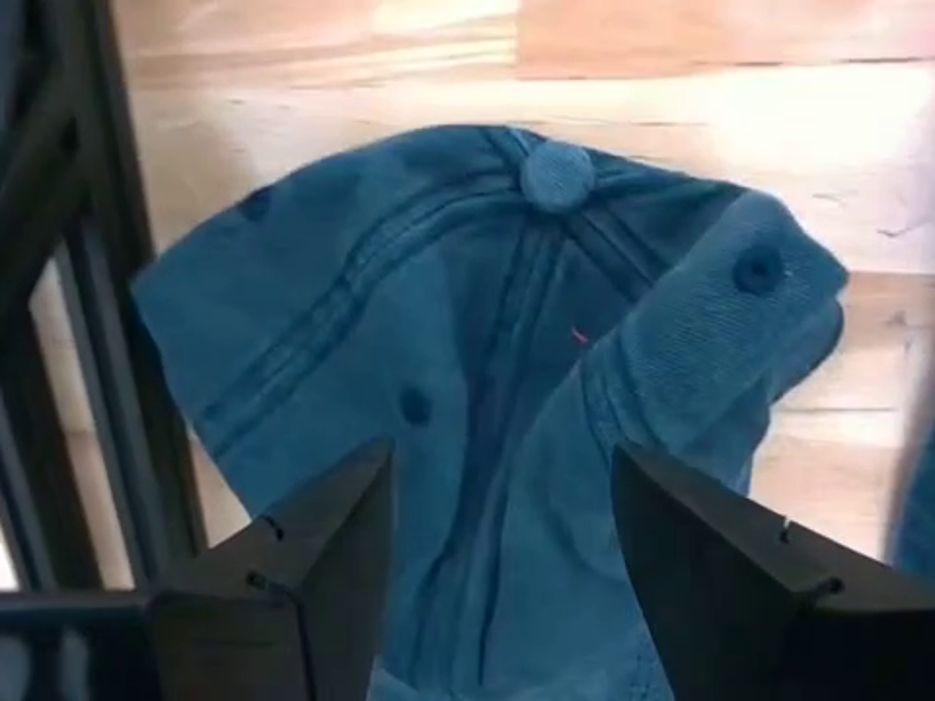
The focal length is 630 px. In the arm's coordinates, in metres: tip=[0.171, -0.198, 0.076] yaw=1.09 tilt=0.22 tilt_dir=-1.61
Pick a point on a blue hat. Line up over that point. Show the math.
Blue hat: at (511, 300)
Spot straight below the gripper: (534, 323)
Gap right in the picture ~ -0.006 m
Gap up in the picture ~ 0.006 m
Picture right, in the arm's axes = (cos(yaw), sin(yaw)) = (cos(1.09), sin(1.09)) = (0.462, 0.887)
Picture up, in the arm's axes = (-sin(yaw), cos(yaw)) = (-0.887, 0.462)
Move = gap right * picture right + gap up * picture up = -0.006 * (0.462, 0.887) + 0.006 * (-0.887, 0.462) = (-0.008, -0.003) m
Target = tip + move = (0.171, -0.198) + (-0.008, -0.003) = (0.163, -0.201) m
Length of the move = sqrt((-0.008)**2 + (-0.003)**2) = 0.009 m
Lined up before moving (within 0.02 m)? 0.009 < 0.02, so yes
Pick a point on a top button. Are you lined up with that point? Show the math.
Top button: at (560, 174)
Spot straight below the gripper: (534, 323)
Gap right in the picture ~ 0.004 m
Gap up in the picture ~ 0.038 m
Picture right, in the arm's axes = (cos(yaw), sin(yaw)) = (cos(1.09), sin(1.09)) = (0.462, 0.887)
Picture up, in the arm's axes = (-sin(yaw), cos(yaw)) = (-0.887, 0.462)
Move = gap right * picture right + gap up * picture up = 0.004 * (0.462, 0.887) + 0.038 * (-0.887, 0.462) = (-0.032, 0.021) m
Target = tip + move = (0.171, -0.198) + (-0.032, 0.021) = (0.139, -0.177) m
Length of the move = sqrt((-0.032)**2 + 0.021**2) = 0.038 m
Lined up (within 0.02 m)? 0.038 >= 0.02, so no
